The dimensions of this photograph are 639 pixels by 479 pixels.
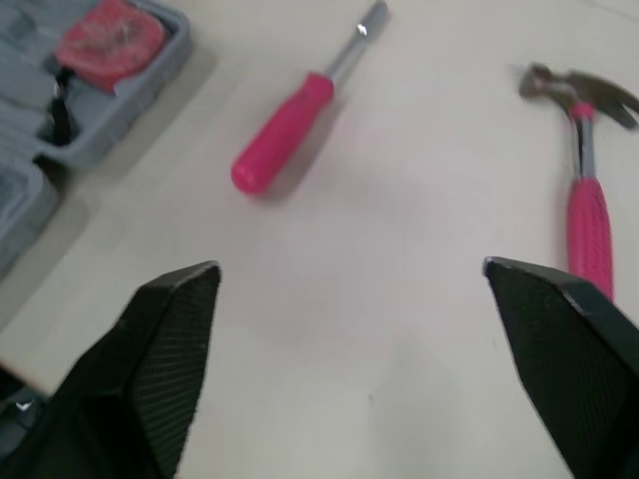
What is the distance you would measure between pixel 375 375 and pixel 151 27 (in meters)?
0.245

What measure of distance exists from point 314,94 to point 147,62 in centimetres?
10.3

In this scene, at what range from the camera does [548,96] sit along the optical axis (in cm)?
24.5

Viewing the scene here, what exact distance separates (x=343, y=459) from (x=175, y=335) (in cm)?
13.1

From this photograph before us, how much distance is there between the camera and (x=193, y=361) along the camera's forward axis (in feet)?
0.260

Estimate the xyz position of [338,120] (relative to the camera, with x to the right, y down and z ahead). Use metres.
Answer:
(0.011, -0.074, 0.240)

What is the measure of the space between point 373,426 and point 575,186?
16.9 cm

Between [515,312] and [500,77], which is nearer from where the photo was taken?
[515,312]

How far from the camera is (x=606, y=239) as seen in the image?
0.197 m

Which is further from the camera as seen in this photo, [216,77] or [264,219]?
[216,77]

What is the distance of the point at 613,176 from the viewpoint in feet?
0.747

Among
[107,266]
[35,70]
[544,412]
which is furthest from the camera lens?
[35,70]

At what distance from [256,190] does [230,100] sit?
3.00 inches

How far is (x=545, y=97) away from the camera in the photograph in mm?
251

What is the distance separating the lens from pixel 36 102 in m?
0.234

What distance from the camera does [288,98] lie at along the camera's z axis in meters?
0.229

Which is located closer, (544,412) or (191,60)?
(544,412)

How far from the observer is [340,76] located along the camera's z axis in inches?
9.91

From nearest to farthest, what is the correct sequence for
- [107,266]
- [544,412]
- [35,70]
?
[544,412] < [107,266] < [35,70]

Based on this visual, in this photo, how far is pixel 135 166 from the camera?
8.83 inches

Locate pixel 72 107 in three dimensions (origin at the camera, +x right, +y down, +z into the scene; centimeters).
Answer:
(-15.0, -8.0, 23.3)

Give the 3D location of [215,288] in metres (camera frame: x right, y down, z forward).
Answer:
(-0.027, 0.012, 0.099)

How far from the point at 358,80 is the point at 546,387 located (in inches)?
8.73
